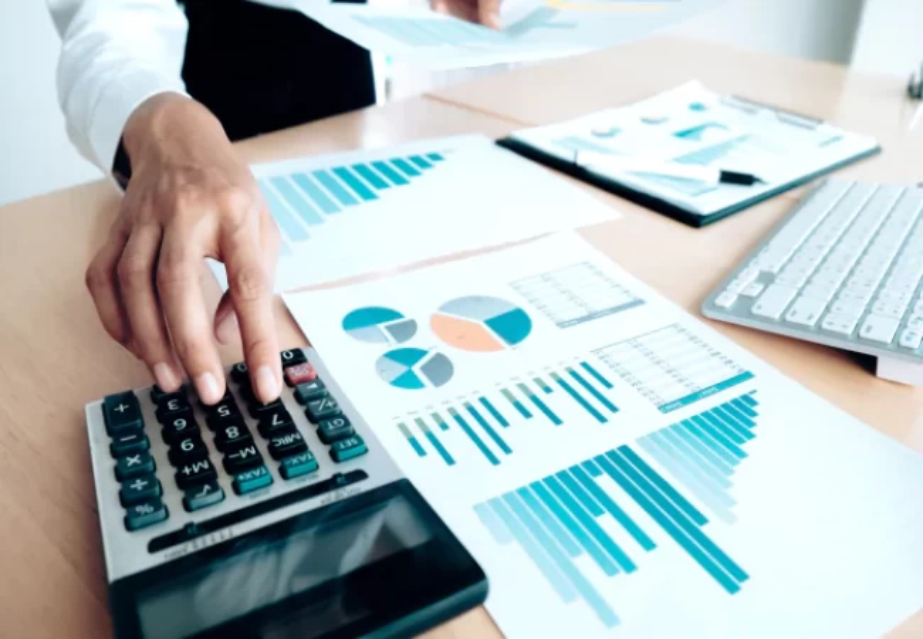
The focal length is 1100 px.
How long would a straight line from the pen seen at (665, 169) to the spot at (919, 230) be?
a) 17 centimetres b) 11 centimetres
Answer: a
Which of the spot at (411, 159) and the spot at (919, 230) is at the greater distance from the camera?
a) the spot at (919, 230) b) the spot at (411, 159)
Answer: b
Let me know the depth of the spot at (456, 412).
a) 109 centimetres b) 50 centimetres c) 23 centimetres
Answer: b
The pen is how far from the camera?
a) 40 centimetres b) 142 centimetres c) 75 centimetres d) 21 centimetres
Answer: c
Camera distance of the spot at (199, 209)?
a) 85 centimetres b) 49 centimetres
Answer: b
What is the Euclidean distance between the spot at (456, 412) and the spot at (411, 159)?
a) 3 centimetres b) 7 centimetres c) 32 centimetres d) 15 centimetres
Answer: c
